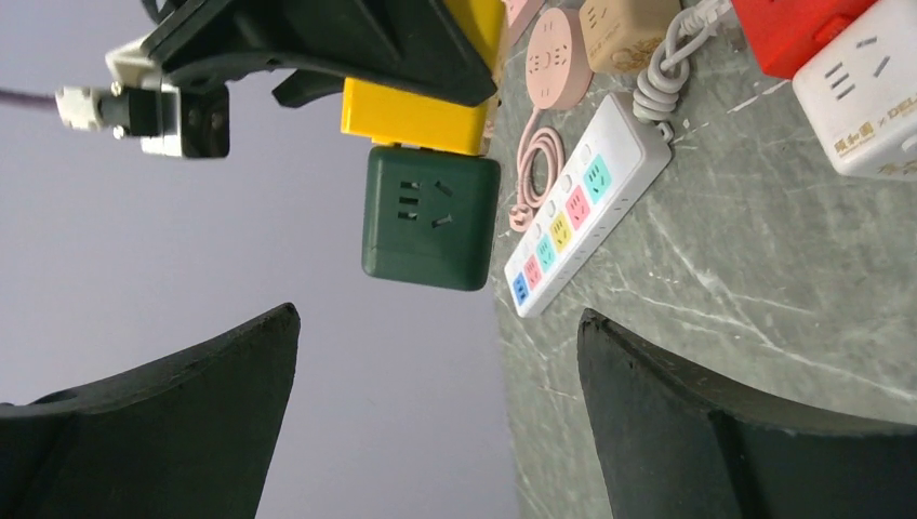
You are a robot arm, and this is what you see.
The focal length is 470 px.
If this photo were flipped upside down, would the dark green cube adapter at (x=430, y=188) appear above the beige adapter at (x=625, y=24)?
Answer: yes
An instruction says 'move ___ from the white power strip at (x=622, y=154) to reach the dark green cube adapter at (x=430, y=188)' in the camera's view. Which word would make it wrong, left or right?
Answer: right
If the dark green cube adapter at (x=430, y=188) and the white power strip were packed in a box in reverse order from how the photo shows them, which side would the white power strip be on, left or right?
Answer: left
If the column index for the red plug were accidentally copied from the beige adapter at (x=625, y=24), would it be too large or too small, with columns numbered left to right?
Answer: too small
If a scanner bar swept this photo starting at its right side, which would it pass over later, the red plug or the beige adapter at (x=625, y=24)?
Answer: the beige adapter
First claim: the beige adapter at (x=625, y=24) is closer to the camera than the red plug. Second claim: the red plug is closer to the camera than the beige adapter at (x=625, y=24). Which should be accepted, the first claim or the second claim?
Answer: the second claim
